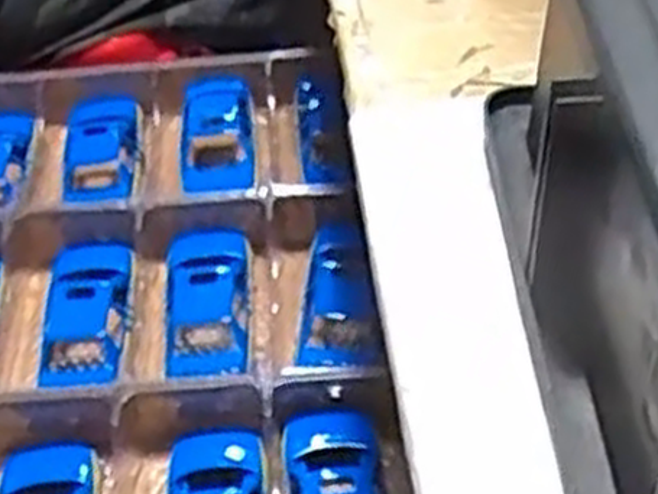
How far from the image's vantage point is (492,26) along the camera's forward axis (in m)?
0.502

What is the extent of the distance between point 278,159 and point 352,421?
0.777 ft

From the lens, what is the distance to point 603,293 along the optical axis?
0.318 m

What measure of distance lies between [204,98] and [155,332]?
0.665 ft

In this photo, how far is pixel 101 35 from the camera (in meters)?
1.043

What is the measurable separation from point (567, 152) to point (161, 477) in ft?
1.213

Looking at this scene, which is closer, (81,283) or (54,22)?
(81,283)

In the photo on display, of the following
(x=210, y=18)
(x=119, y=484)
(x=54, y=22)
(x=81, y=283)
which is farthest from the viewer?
(x=210, y=18)

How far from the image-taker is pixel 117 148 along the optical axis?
0.811 metres

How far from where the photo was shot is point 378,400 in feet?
2.012

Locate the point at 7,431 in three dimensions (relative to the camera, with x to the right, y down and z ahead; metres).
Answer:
(-0.172, 0.099, 0.624)

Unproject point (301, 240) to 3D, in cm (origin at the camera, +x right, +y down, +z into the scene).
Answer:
(-1.8, -0.4, 75.0)

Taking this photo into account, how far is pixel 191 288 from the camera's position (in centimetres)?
67.9

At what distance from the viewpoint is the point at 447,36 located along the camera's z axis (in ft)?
1.634

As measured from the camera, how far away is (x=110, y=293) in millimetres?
691

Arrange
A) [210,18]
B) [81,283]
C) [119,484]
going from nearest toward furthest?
[119,484]
[81,283]
[210,18]

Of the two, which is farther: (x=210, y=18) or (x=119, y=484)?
(x=210, y=18)

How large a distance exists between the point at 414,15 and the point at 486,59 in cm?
5.2

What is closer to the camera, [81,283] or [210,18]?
[81,283]

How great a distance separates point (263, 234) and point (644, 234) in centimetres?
45.9

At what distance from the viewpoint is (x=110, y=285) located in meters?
0.696

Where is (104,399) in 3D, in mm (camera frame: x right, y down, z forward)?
(-119, 81, 615)

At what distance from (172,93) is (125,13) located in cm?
24.8
